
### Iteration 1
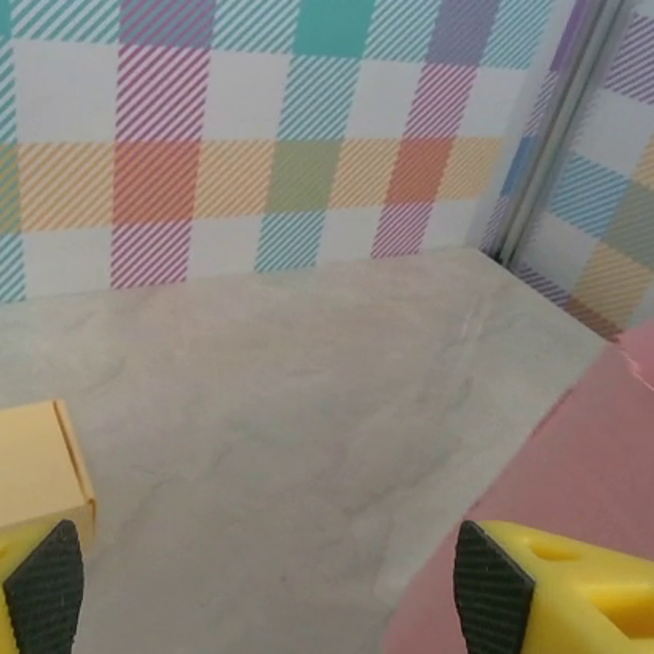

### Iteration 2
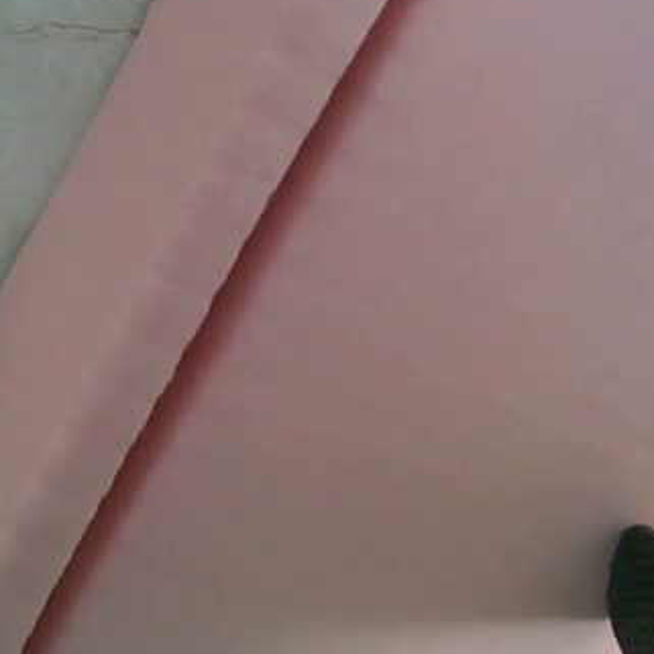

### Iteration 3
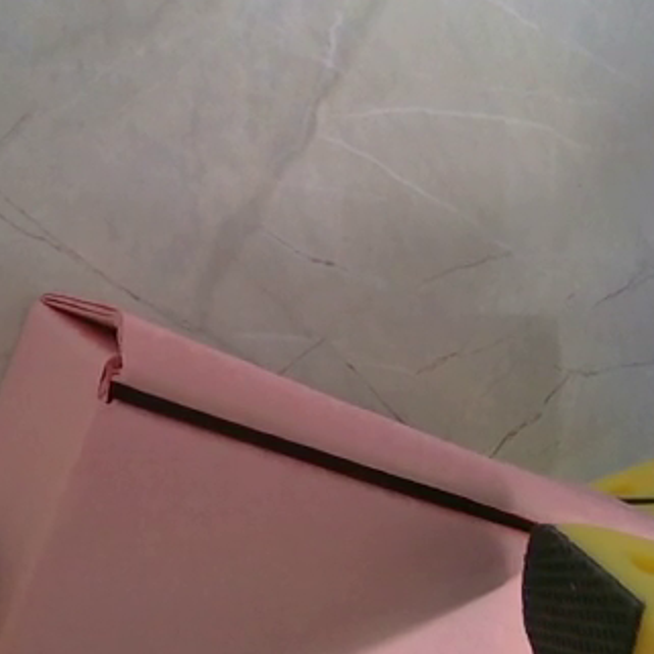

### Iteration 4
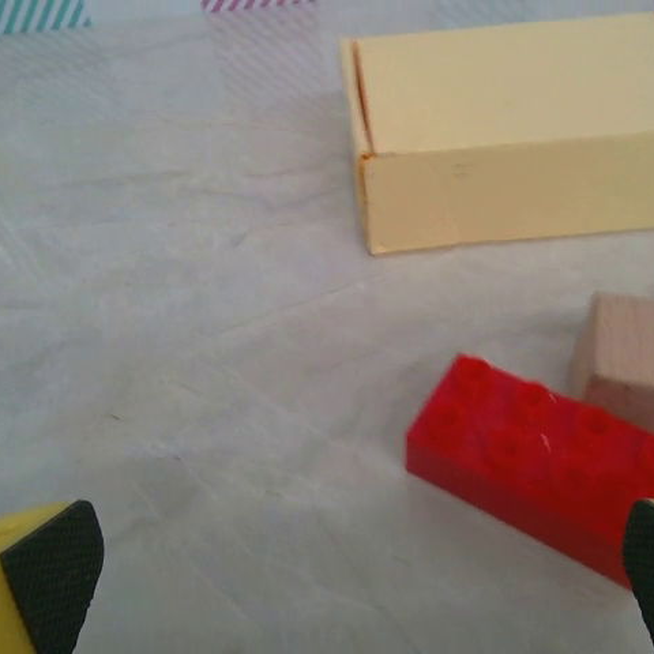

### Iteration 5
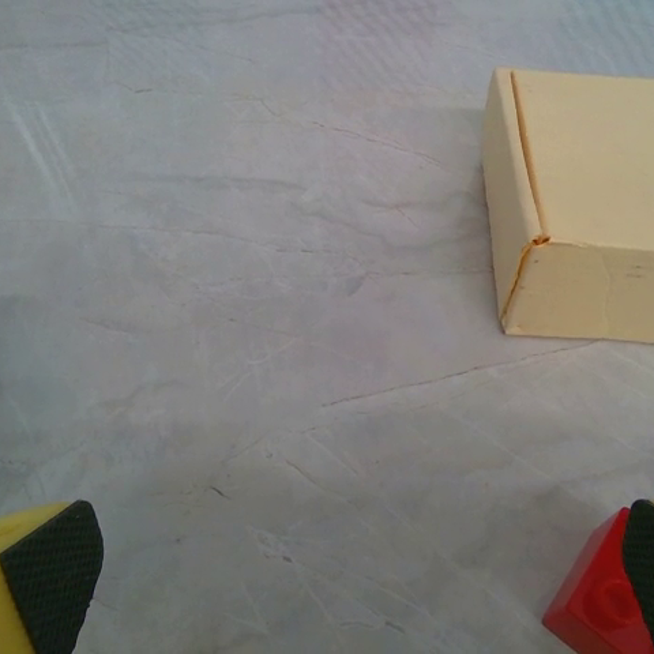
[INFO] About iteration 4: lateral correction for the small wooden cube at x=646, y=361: right
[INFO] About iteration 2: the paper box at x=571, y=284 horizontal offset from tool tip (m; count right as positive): +0.039
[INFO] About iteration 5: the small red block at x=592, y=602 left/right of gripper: right
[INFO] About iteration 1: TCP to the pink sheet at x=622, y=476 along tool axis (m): 0.044
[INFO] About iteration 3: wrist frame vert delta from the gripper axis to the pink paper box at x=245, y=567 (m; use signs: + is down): -0.008
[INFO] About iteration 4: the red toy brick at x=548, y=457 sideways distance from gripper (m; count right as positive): +0.045
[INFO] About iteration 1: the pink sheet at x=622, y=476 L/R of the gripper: right
